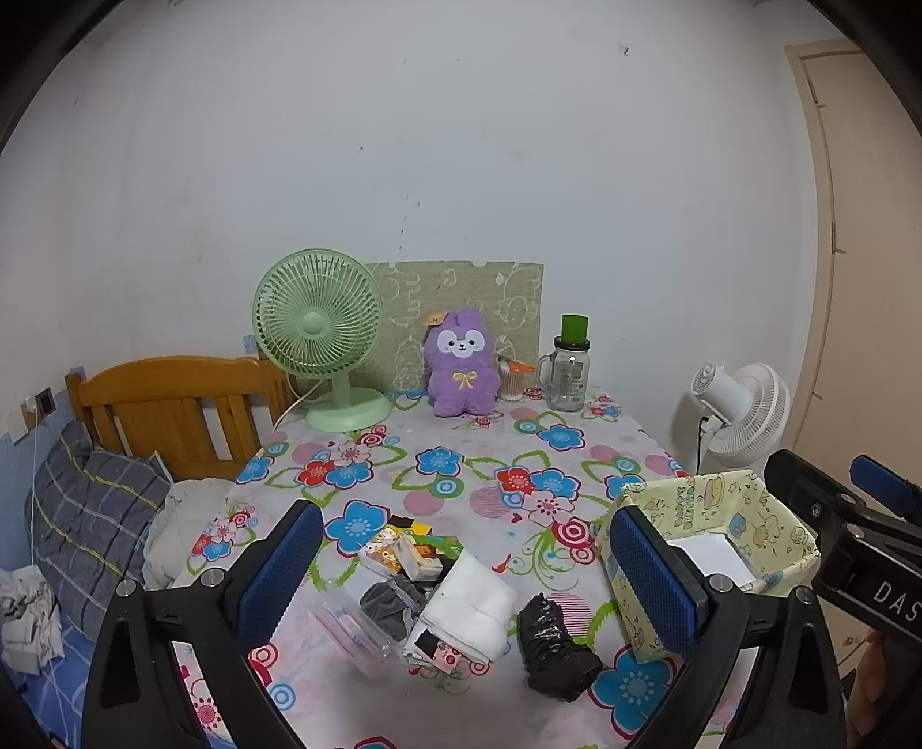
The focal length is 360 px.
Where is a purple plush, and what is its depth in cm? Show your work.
Location: (461, 363)
Edges: (426, 367), (497, 359)
Size in the image = √((497 - 426)² + (367 - 359)²) = 71 px
Actual size ≈ 13.9 cm
Depth = focal length · actual size / size in the image = 360 · 13.9 / 71 = 70.5 cm
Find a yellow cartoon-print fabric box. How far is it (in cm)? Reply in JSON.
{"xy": [714, 524], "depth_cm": 33.4}
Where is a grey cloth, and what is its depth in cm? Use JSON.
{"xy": [392, 598], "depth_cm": 27.4}
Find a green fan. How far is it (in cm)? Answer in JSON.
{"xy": [320, 335], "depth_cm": 50.0}
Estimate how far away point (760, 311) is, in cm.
78.9
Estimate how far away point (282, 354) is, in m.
0.517
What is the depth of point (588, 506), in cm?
43.3
